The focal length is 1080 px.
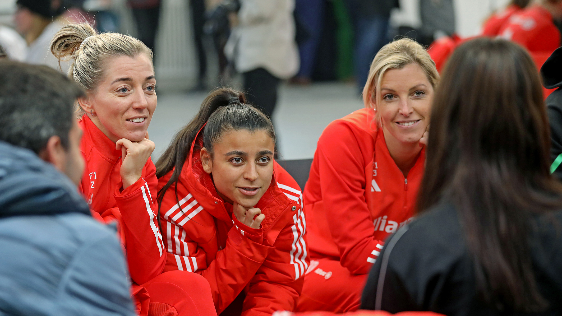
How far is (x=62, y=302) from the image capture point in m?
1.88

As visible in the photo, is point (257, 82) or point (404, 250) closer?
point (404, 250)

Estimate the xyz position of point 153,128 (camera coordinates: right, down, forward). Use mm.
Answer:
(-1266, -291, 10773)

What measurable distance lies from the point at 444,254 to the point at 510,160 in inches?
10.1

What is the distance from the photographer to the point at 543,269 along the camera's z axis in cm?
204

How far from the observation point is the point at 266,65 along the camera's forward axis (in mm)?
7898

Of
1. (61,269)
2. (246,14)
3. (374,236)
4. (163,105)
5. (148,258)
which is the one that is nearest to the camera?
(61,269)

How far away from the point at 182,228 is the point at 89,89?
590mm

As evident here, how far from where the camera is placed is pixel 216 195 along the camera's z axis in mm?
3918

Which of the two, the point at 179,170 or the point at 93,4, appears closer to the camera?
the point at 179,170

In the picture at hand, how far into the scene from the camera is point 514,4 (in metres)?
11.0

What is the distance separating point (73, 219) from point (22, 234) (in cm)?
13

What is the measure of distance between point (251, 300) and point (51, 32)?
5041 mm

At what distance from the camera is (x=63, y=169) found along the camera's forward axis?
86.7 inches

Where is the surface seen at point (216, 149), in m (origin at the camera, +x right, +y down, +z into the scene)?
(-0.24, -0.03, 3.92)

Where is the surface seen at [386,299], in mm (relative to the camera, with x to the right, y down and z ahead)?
(217, 292, 2230)

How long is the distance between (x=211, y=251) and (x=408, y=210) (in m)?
0.84

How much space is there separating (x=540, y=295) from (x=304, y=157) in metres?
6.79

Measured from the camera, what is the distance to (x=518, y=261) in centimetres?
204

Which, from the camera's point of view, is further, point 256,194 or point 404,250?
point 256,194

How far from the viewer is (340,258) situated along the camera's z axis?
14.1 feet

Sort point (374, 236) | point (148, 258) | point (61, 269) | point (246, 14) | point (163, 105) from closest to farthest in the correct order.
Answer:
point (61, 269) → point (148, 258) → point (374, 236) → point (246, 14) → point (163, 105)

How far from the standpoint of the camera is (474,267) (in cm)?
201
